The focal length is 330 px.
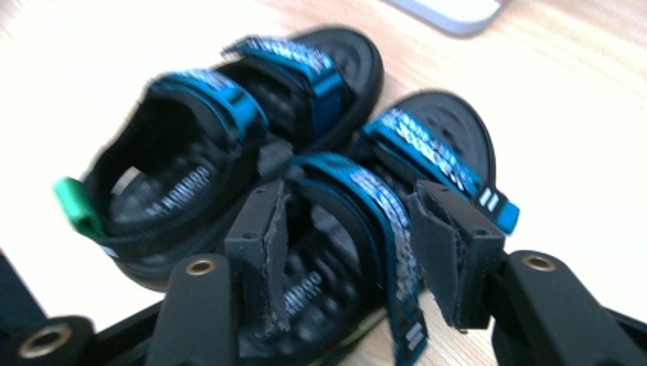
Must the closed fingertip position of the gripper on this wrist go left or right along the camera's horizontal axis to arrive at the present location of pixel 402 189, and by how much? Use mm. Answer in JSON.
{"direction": "right", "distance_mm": 27}

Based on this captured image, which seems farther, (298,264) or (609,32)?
(609,32)

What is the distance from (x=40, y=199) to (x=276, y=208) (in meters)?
0.221

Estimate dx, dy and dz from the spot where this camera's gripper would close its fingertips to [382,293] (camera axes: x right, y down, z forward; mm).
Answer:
(15, 39, 23)

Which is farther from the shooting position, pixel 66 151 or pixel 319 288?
pixel 66 151

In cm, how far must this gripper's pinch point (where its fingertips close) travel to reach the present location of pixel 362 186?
1.7

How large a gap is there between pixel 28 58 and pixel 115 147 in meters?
0.203

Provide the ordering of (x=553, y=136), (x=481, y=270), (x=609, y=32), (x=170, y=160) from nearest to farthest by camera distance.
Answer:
(x=481, y=270) → (x=170, y=160) → (x=553, y=136) → (x=609, y=32)

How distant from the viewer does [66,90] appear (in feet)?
0.824

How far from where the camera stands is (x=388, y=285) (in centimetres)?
12.8

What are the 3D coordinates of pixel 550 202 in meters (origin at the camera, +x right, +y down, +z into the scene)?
(0.132, 0.011, 0.191)

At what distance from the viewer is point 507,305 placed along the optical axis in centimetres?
6.5

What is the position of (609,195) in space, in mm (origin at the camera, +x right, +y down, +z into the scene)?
(165, 8, 189)

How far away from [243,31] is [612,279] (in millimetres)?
286

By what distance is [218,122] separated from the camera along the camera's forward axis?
135 mm

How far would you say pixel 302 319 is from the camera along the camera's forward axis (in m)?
0.131

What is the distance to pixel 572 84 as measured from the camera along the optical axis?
21.6 cm

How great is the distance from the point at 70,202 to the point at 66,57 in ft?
0.717

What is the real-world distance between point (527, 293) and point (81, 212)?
0.132 metres

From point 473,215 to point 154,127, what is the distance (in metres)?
0.153

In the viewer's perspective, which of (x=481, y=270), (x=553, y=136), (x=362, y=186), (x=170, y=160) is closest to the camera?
(x=481, y=270)

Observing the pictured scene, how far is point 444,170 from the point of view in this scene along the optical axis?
143 mm

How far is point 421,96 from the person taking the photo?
17.8cm

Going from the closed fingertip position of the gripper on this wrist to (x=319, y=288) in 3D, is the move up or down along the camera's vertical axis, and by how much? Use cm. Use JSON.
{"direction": "down", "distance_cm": 3.6}

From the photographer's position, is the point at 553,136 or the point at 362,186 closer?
the point at 362,186

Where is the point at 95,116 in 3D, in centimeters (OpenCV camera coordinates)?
(-16.6, -4.8, 24.0)

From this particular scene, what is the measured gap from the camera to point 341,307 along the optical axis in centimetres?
13.1
